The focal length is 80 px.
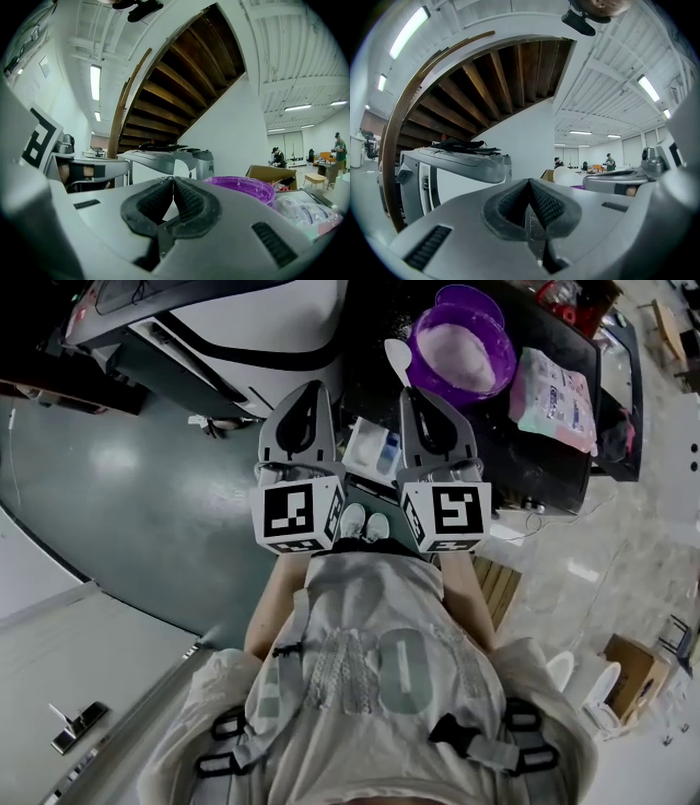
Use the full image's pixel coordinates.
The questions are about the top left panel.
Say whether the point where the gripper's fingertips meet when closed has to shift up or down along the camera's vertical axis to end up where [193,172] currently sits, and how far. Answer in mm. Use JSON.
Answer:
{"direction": "down", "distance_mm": 213}

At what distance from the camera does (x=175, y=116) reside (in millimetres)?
1476

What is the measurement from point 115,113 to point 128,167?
1466mm

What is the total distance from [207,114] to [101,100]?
3.220 meters

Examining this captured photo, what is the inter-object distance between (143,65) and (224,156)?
1.902 metres

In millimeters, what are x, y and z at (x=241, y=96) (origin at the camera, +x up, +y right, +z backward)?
(724, 1182, -1124)

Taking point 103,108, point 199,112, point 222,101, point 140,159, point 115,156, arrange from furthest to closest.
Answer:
point 103,108 > point 199,112 > point 222,101 > point 115,156 > point 140,159

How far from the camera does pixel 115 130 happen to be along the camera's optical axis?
1.185m

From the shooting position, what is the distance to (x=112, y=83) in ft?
4.976

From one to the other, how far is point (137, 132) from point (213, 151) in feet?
4.659

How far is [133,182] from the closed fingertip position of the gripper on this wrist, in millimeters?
471

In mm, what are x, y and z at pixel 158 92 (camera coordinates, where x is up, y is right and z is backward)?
(578, -209, -974)

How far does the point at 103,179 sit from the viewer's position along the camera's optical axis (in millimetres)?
92

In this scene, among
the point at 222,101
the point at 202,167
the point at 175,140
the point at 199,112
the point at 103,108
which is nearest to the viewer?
the point at 202,167

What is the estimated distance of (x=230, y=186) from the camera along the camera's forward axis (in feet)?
0.647

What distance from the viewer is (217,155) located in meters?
1.344

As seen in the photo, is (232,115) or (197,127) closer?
(232,115)

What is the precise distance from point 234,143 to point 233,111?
1.853 ft

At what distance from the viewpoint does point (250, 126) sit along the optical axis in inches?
41.39

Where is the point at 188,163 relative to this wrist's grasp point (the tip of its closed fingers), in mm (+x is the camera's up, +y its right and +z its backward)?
(-127, 106, -445)

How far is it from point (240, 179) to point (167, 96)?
1.161m

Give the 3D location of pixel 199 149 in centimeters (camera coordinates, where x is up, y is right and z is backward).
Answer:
(-20.9, 41.7, -135.6)

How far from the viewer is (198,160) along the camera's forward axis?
3.240 feet

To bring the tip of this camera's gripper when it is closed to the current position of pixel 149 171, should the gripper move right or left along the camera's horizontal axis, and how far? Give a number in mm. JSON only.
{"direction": "left", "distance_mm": 129}

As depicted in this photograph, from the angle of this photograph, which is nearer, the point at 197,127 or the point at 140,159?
the point at 140,159

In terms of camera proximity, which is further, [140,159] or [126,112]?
[126,112]

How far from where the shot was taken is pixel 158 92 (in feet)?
3.217
